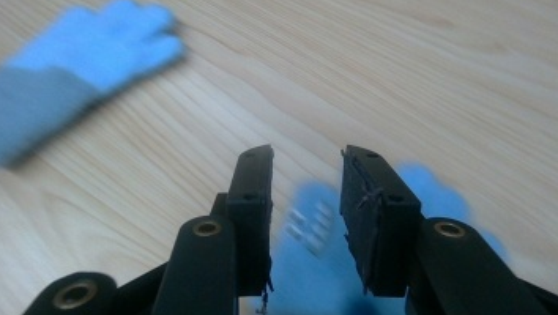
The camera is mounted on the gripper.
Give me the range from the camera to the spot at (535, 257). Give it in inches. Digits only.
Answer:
5.9
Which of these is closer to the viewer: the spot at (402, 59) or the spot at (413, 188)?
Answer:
spot at (413, 188)
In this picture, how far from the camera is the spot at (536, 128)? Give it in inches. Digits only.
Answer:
7.0
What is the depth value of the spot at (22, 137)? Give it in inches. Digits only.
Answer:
6.6
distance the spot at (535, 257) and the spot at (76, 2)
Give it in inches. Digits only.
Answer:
11.9
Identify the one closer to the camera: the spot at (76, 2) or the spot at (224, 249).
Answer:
spot at (224, 249)
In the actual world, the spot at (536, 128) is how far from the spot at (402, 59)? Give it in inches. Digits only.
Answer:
3.1
